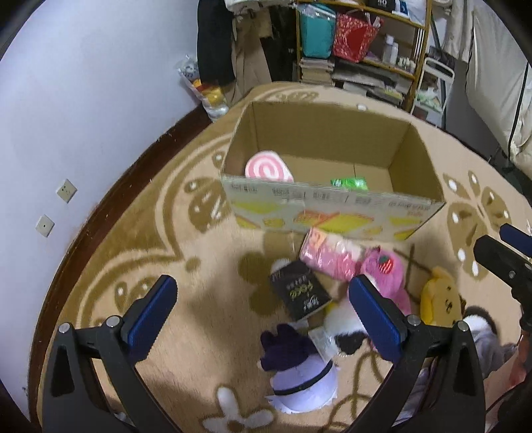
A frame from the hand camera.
Please work out how wide the black packet at x=299, y=290 is. 4.7 cm
How long would a straight line from the green tissue pack at x=351, y=182 to the open cardboard box at x=332, y=213 be? 8.6 cm
Which is farther from the spot the photo was taken from, the purple-and-white plush at x=299, y=373 or the open cardboard box? The open cardboard box
What's the z-distance of the pink plush at x=386, y=266 from the camera? 17.1 cm
Please compute the straight-line distance between the pink packet at x=328, y=255 and the purple-and-white plush at x=299, y=373. 13.3 cm
Could you tell me how far apart the black packet at x=299, y=290 and the pink plush at x=386, y=266 really are? 9.5 cm
